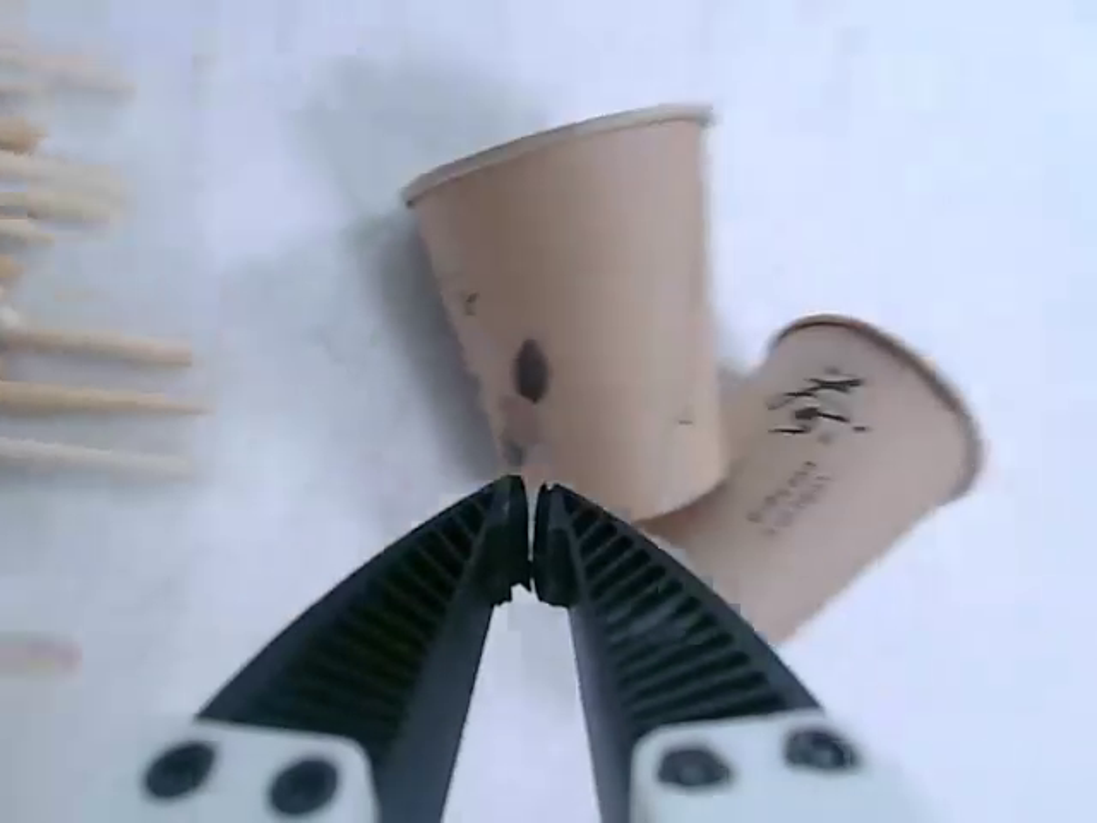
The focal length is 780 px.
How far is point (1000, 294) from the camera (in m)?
0.390
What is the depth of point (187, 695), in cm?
17.1
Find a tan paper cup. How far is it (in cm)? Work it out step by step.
Pixel: (566, 232)
Endpoints: (550, 131), (659, 513)
Span in pixels = √((659 − 550)² + (513 − 131)²) = 397 px
True span ≈ 8.8 cm
Depth = focal length × true span ÷ span in pixels = 780 × 8.8 ÷ 397 = 17.3 cm
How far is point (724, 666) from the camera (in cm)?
9.0
